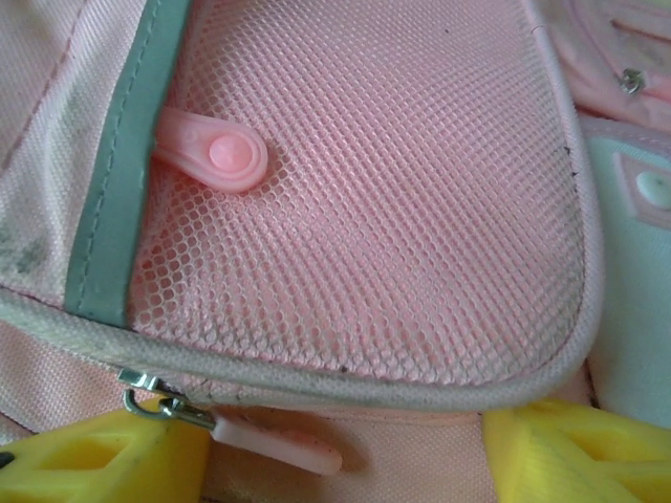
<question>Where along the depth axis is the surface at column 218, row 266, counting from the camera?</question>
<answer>0.073 m</answer>
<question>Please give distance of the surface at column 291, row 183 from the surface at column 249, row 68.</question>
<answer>0.031 m</answer>
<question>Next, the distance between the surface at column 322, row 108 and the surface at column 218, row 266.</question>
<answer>0.043 m</answer>
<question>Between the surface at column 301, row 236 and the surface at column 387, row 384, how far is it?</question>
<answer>0.031 m</answer>
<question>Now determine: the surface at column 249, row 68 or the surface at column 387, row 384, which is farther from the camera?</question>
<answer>the surface at column 249, row 68</answer>
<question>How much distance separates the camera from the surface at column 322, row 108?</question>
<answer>0.092 m</answer>
